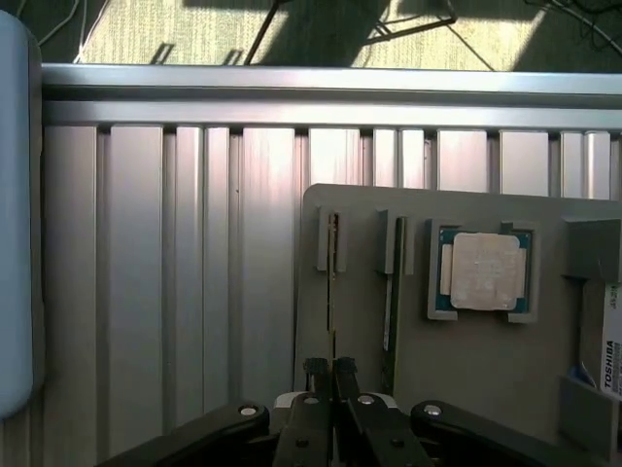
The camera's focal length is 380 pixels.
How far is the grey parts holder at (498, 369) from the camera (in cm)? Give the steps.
True span ≈ 16.9 cm
Edge pixels: (298, 304), (575, 321)
Span in the image = √((575 − 298)² + (321 − 304)²) = 278 px
Depth = focal length × true span / span in the image = 380 × 16.9 / 278 = 23.1 cm
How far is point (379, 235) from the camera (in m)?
0.224
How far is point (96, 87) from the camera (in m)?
0.228
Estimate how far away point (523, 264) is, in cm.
21.7
